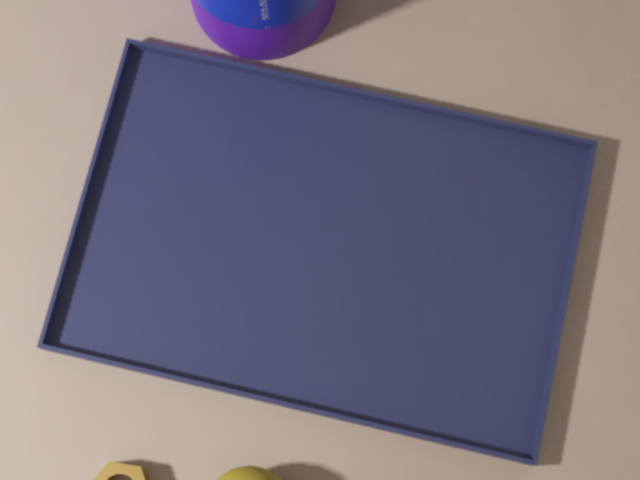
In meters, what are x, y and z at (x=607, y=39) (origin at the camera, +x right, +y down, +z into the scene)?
(0.147, -0.103, 0.561)

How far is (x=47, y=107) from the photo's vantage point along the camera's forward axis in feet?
1.821

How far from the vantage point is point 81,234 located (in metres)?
0.538

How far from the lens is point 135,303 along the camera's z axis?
0.530 meters

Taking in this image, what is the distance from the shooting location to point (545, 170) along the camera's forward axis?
543 millimetres

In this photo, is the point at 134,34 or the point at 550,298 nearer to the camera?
the point at 550,298

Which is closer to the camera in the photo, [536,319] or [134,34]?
[536,319]

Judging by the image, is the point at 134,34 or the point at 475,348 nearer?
the point at 475,348

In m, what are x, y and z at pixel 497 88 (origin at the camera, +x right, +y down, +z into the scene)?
(0.090, -0.077, 0.555)

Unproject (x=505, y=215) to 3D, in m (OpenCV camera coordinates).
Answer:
(0.091, -0.012, 0.538)

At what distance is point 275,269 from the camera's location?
533 mm

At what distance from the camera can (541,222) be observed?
21.14 inches

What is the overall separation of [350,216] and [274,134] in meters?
0.057

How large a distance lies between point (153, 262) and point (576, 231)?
0.674 feet

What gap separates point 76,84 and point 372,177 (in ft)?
0.519

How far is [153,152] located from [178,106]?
27 millimetres

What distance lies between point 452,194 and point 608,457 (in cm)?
14.5

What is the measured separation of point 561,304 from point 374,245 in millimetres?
94

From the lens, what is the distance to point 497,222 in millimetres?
537

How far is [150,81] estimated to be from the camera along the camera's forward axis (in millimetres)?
554

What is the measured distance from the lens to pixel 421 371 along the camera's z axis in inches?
20.54
